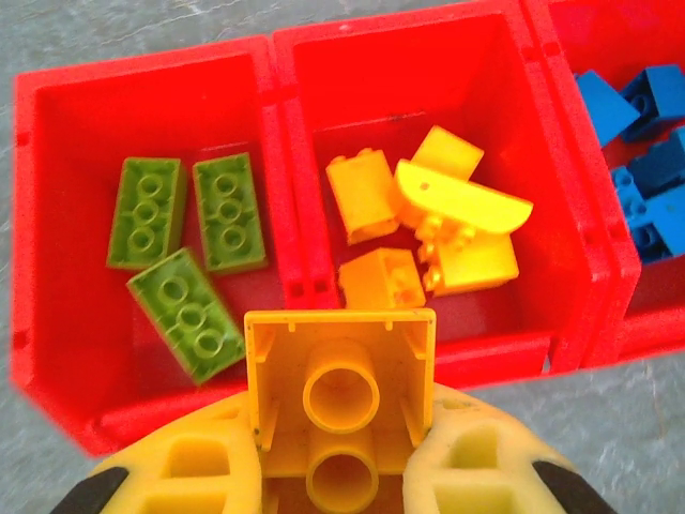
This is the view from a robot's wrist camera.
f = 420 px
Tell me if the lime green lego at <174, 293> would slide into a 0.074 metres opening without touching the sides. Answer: yes
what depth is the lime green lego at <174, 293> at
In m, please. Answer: 0.21
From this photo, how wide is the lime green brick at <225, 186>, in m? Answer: 0.03
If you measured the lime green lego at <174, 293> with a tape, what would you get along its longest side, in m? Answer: 0.06
